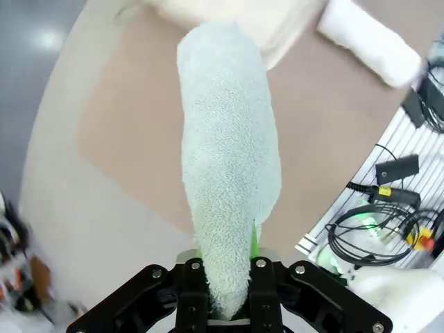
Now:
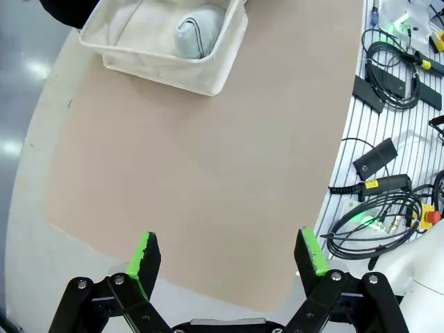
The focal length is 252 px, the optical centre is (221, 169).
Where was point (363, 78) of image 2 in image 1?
[415, 90]
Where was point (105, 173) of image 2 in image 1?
[141, 122]
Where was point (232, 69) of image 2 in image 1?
[289, 50]
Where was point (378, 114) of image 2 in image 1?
[415, 127]
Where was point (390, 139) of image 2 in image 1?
[417, 155]
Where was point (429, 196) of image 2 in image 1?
[431, 221]
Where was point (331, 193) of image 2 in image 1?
[347, 186]
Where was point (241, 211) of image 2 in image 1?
hidden
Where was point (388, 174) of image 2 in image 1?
[403, 187]
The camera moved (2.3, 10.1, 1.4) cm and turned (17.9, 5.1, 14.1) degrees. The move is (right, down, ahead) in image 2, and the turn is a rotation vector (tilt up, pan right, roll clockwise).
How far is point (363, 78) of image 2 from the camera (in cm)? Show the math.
Same point in image 1: (415, 90)
Lens distortion: too large to triangulate
Estimated depth ~ 62.0 cm
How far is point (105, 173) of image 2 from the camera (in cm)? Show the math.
Same point in image 1: (141, 122)
Lens distortion: too large to triangulate
Estimated depth ~ 48.9 cm
